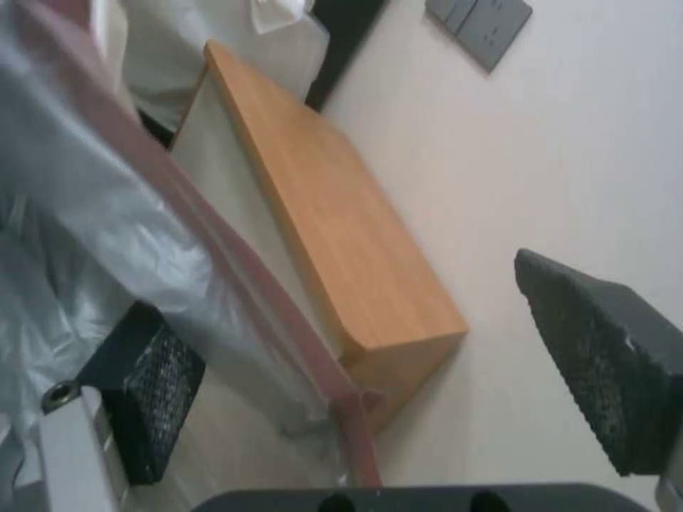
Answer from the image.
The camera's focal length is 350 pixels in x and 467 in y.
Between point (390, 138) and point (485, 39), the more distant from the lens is point (390, 138).
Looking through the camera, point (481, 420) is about 55 cm away.
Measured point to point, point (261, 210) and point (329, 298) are 14 cm apart.
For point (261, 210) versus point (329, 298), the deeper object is point (261, 210).
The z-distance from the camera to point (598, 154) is 47 cm.
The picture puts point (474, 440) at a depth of 55 cm.
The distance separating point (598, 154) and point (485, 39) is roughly 22 cm.
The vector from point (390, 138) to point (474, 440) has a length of 43 cm.
